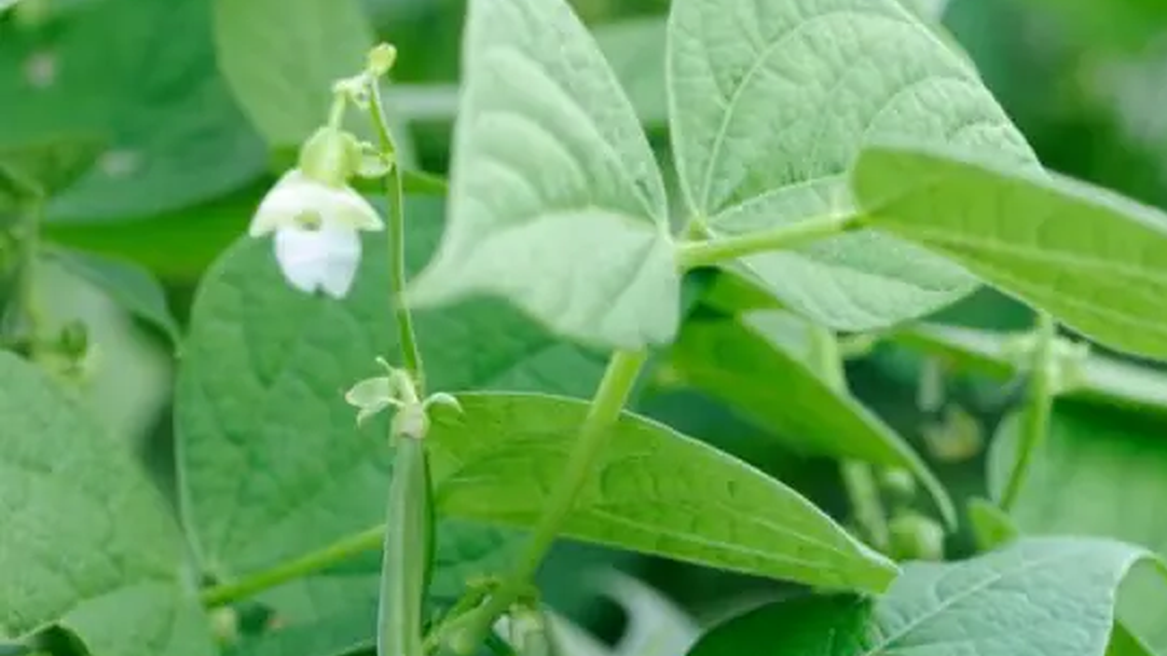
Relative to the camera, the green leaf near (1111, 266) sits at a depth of 19 inches.
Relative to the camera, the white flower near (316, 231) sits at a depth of 20 inches.
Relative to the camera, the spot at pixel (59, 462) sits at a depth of 22 inches.
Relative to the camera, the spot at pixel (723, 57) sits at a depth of 20 inches.
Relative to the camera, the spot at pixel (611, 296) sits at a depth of 18 inches.
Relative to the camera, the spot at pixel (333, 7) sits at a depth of 27 inches.
